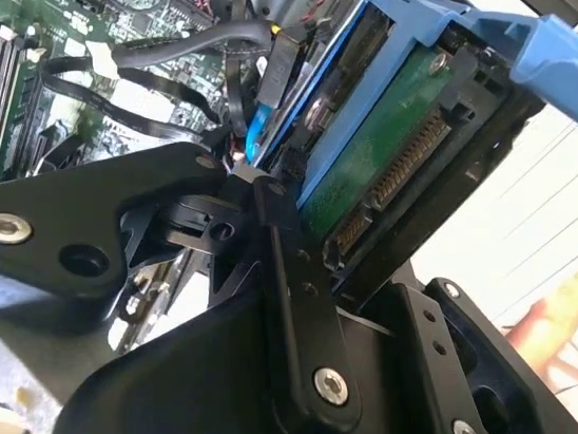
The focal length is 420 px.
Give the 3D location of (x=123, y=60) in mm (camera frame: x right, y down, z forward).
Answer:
(-54, -51, 135)

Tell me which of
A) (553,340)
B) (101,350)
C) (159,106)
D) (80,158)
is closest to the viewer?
(101,350)

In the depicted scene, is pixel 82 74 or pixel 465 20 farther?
pixel 82 74

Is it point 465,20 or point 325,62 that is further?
point 325,62

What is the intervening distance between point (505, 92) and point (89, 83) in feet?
1.057

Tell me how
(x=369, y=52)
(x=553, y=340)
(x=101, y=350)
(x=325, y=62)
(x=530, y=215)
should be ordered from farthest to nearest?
1. (x=553, y=340)
2. (x=530, y=215)
3. (x=325, y=62)
4. (x=369, y=52)
5. (x=101, y=350)

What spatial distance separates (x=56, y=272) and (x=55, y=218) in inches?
0.49

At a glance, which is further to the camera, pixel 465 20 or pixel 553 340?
pixel 553 340

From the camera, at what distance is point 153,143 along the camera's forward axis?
346 millimetres

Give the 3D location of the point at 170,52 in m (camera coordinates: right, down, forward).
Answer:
(-0.037, -0.051, 0.129)

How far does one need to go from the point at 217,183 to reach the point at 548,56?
77 millimetres

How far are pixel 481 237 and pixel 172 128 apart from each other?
345mm

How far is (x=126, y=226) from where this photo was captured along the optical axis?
91mm

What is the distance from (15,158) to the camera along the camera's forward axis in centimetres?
35.2

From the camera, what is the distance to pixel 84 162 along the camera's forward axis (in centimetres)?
36.3

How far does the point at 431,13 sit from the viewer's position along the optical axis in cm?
10.0

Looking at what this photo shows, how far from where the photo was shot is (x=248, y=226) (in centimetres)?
10.5

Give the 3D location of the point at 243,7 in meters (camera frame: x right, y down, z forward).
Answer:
(-0.024, -0.109, 0.213)

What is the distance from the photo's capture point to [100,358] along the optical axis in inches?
2.63

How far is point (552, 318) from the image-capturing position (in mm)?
518

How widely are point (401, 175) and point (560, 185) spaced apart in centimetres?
35.1

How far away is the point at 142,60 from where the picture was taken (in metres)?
0.133

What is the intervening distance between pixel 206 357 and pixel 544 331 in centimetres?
59.6
